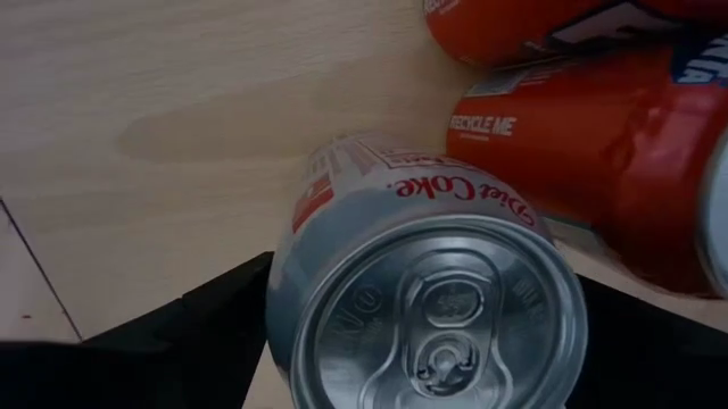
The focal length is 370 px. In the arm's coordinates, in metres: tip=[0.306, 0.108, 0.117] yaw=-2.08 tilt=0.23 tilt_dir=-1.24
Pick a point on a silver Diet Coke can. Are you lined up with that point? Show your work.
Silver Diet Coke can: pixel (427, 295)
Going straight down, the gripper lands at: (400, 272)
Error right in the image ≈ -0.006 m (measured in the arm's xy plane; from this camera angle, the point appears right of the landing spot)
Error up in the image ≈ 0.010 m (measured in the arm's xy plane; from this camera angle, the point appears below the landing spot)
Image right, in the arm's axes = (cos(yaw), sin(yaw)) = (cos(-2.08), sin(-2.08)) = (-0.487, -0.873)
Image up, in the arm's axes = (-sin(yaw), cos(yaw)) = (0.873, -0.487)
Move = error right × image right + error up × image up = -0.006 × (-0.487, -0.873) + 0.010 × (0.873, -0.487) = (0.012, 0.000) m
Goal = tip + move = (0.306, 0.108) + (0.012, 0.000) = (0.318, 0.108) m
Distance to move = √(0.012² + 0.000²) = 0.012 m
Lined up (within 0.02 m)? 0.012 < 0.02, so yes
